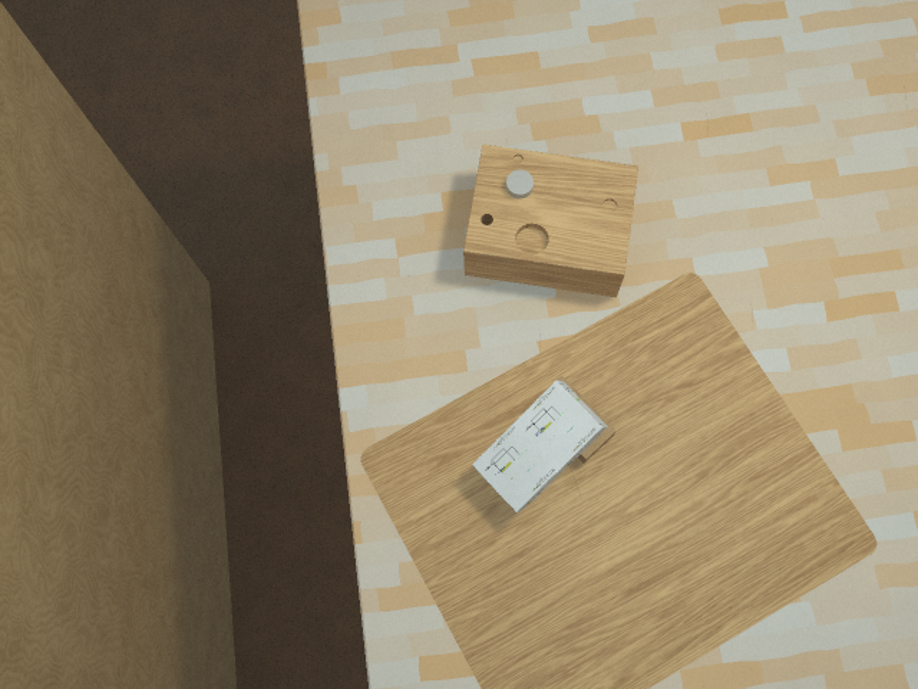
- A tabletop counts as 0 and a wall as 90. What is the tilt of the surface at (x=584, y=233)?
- 0°
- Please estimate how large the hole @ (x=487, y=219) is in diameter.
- 1.2 cm
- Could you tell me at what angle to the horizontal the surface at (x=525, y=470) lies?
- 19°
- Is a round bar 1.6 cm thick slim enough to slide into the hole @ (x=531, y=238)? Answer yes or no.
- yes
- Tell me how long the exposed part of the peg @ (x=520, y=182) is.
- 0.9 cm
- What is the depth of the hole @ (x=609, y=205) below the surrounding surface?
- 0.4 cm
